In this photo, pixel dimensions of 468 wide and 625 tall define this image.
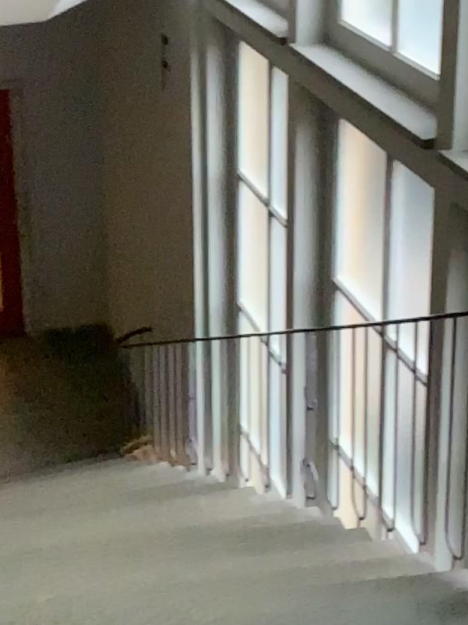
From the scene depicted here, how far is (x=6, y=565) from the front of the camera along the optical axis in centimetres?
451

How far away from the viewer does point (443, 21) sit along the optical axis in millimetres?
4116

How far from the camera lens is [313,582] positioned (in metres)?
3.99

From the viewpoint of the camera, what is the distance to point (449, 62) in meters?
4.16
